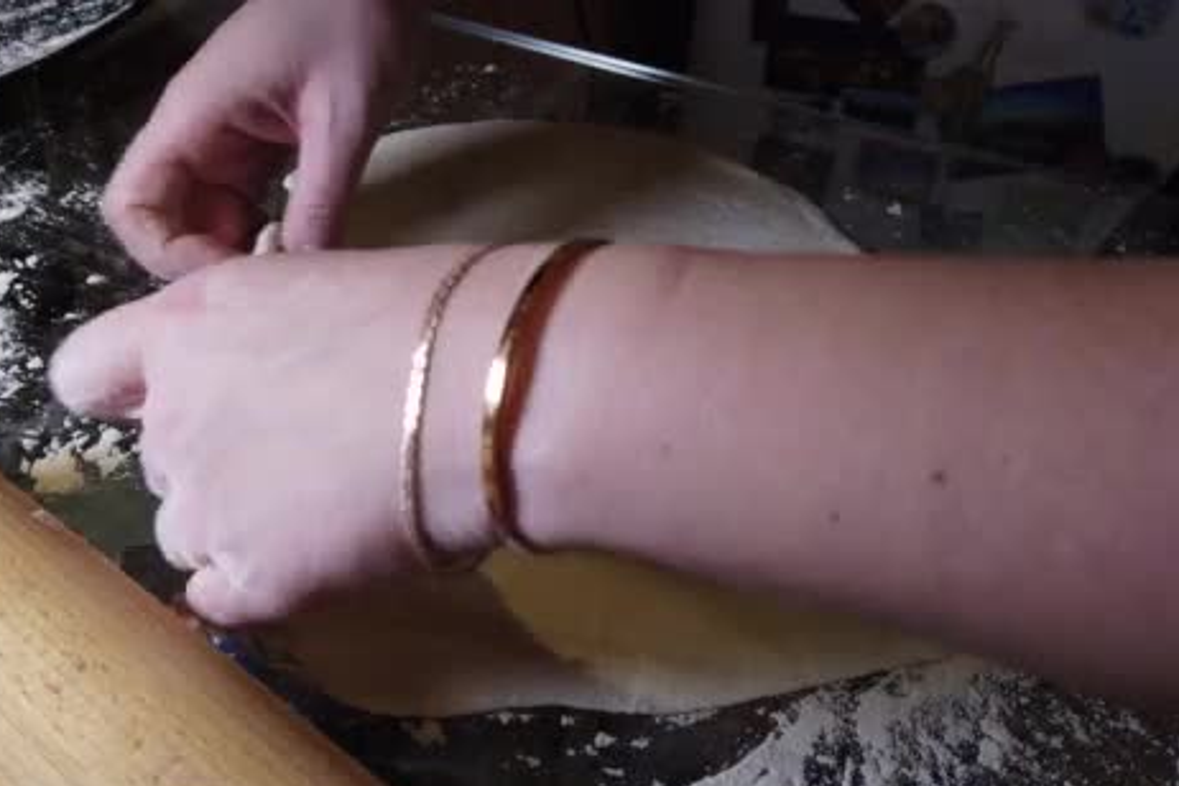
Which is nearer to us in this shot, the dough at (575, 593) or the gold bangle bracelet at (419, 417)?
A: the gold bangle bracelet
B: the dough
A: the gold bangle bracelet
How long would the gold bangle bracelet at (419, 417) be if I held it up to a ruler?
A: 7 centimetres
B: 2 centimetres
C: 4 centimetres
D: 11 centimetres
A: 7 centimetres
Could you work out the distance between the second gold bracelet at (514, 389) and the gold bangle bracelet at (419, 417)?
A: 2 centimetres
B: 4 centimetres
A: 2 centimetres
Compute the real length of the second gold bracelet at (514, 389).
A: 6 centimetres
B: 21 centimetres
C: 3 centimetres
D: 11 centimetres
A: 6 centimetres
